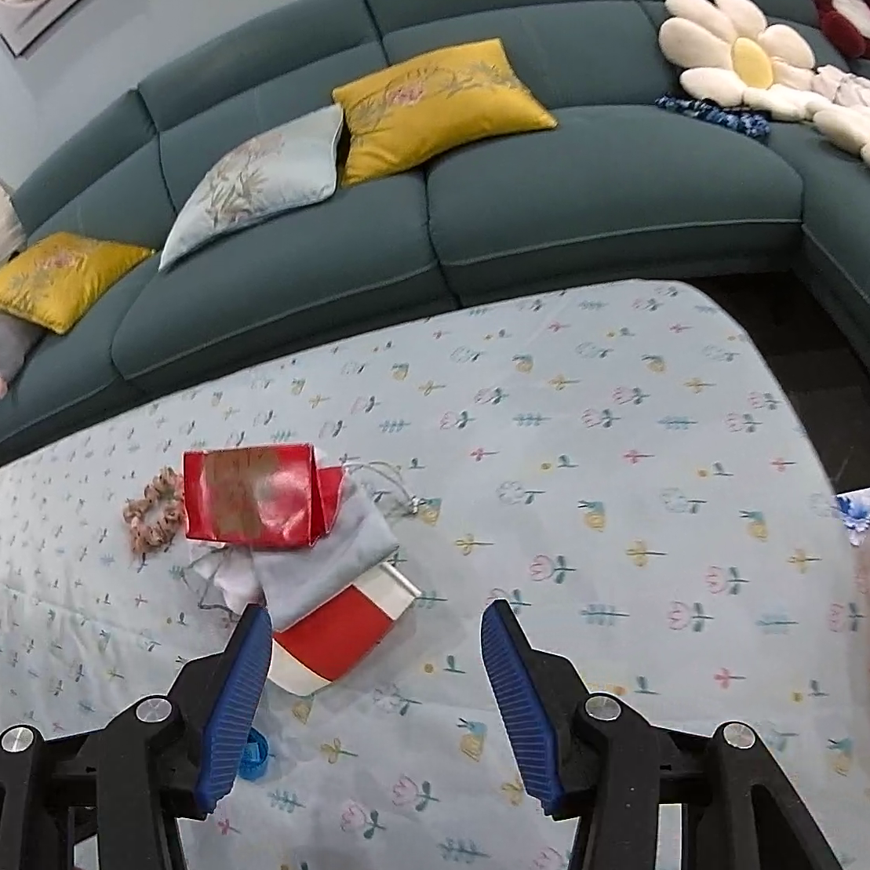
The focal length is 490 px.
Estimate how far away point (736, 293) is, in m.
0.832
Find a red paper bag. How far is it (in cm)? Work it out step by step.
Position in the image: (256, 496)
Edges: (261, 446), (266, 548)
Apparent span = sqrt((266 - 261)^2 + (548 - 446)^2) = 102 px
Real span ≈ 5.5 cm
Depth = focal length * real span / apparent span = 490 * 5.5 / 102 = 26.4 cm
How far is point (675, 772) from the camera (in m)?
0.062
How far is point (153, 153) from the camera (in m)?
1.079
